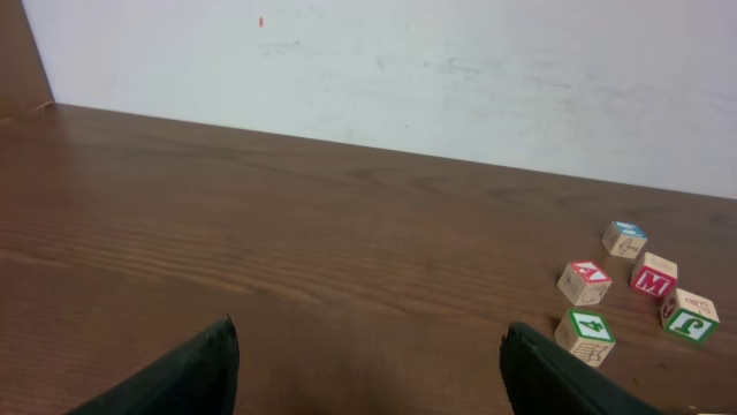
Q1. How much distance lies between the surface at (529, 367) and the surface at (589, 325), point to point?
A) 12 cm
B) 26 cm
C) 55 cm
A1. B)

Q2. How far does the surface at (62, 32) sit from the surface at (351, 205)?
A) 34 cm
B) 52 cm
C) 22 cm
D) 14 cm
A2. B)

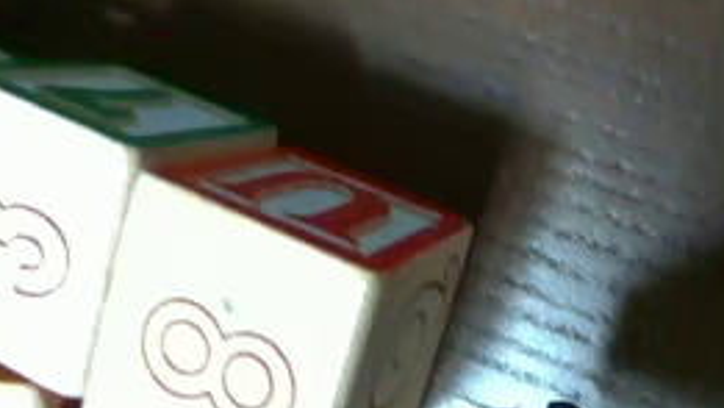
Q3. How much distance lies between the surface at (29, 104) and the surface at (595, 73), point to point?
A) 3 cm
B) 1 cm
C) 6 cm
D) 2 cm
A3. C)

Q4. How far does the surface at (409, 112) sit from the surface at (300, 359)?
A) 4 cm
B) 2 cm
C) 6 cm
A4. A)

